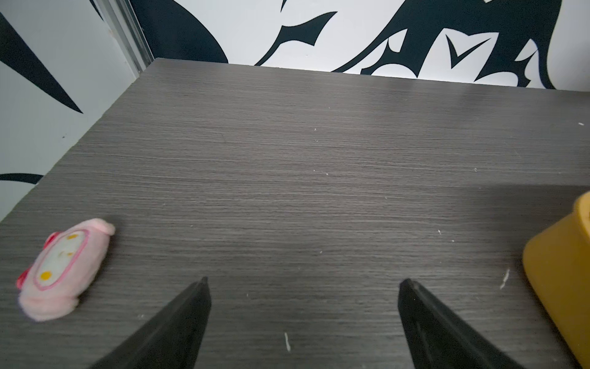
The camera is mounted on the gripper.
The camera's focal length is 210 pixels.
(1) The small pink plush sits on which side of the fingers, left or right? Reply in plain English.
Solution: Measured against the claw, the small pink plush lies left.
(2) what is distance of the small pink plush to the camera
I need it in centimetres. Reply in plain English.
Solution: The camera is separated from the small pink plush by 13.3 cm.
